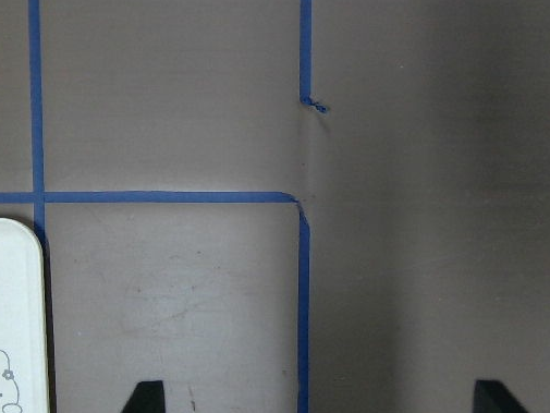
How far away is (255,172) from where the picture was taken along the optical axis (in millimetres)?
455

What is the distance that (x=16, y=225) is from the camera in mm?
454

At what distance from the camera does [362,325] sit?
18.19 inches

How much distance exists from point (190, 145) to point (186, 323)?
6.37 inches

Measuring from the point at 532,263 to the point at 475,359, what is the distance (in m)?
0.102

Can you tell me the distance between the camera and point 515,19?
17.45 inches

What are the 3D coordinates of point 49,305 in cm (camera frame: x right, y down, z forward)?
(-20.6, 9.1, 46.5)

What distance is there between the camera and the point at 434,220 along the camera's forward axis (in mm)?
455

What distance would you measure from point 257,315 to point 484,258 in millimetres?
213

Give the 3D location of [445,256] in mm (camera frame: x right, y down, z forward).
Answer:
(156, 46, 457)

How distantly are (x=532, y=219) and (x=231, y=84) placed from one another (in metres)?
0.297

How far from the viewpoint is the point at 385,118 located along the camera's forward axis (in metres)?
0.450

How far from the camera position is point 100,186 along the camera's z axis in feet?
1.501

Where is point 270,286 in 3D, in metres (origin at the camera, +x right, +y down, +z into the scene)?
(-0.004, 0.073, 0.461)

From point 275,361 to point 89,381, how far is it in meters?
0.172

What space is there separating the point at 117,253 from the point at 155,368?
11.2 cm

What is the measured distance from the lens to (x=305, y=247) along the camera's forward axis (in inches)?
18.05

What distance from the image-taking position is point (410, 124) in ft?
1.476
